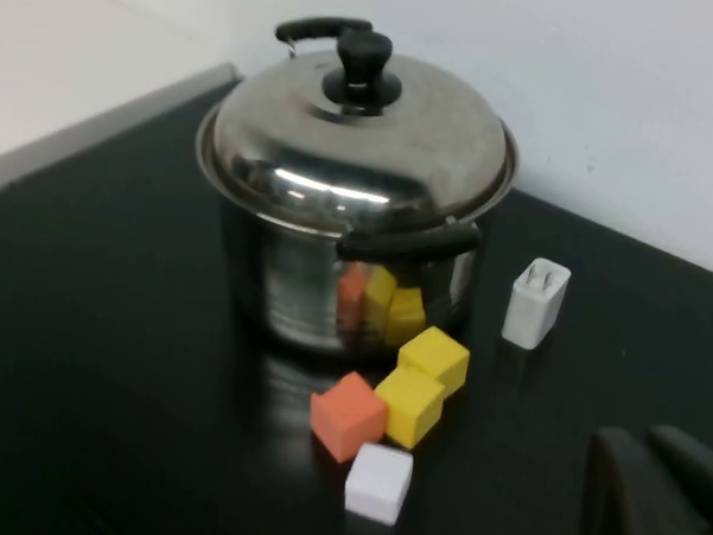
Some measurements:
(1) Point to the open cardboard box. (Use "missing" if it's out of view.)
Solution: missing
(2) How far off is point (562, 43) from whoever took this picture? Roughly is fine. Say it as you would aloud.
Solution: Twenty-five inches.
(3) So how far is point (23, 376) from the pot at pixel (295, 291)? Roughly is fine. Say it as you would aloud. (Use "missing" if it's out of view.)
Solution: Eight inches.
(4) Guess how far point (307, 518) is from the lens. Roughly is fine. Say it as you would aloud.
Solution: Seventeen inches.
